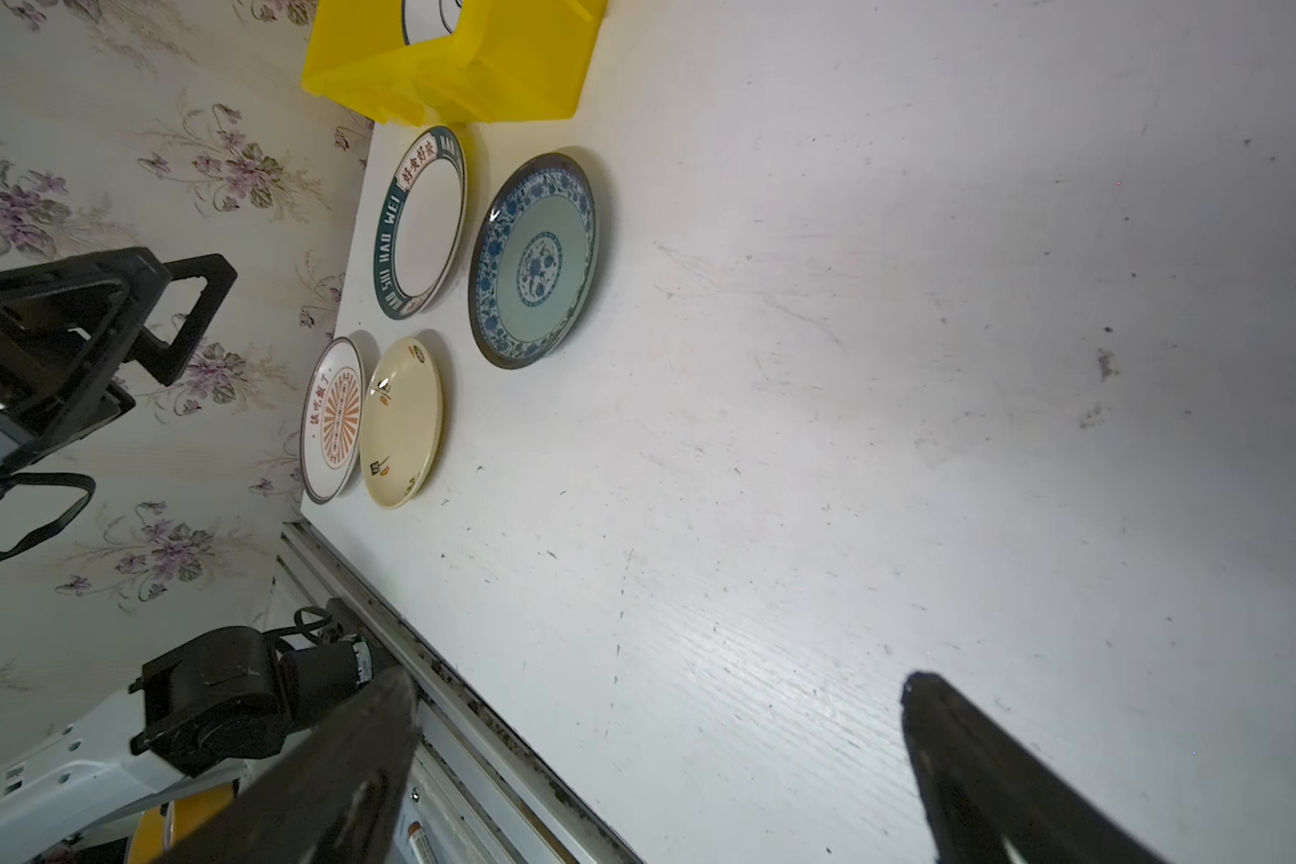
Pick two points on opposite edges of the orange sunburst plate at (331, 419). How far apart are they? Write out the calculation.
Physical size ≈ 18.1 cm
Edge pixels: (321, 503), (342, 338)
Size in the image = √((342 - 321)² + (503 - 338)²) = 166 px
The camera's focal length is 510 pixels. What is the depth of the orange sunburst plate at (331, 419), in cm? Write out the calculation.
Distance from the camera = focal length · physical size / size in the image = 510 · 18.1 / 166 = 55.6 cm
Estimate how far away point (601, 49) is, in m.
0.375
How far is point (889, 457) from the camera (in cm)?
21.7
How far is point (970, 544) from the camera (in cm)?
19.5
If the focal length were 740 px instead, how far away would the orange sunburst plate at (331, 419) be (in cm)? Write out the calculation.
Distance from the camera = focal length · physical size / size in the image = 740 · 18.1 / 166 = 80.7 cm
